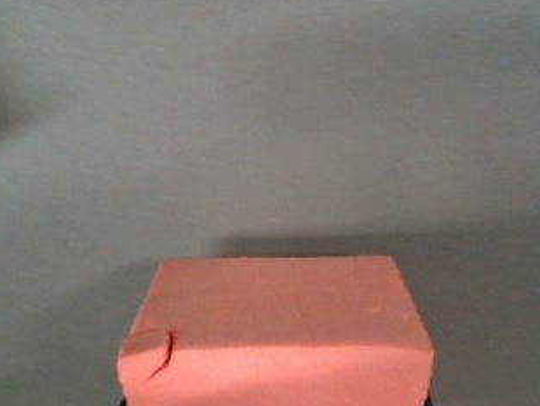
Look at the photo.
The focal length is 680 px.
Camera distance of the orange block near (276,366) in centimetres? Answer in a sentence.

Its depth is about 13.1cm.

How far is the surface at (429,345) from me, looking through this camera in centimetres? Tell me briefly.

Close to 13.3cm.

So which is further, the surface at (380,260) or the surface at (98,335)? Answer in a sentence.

The surface at (98,335), it's more distant.

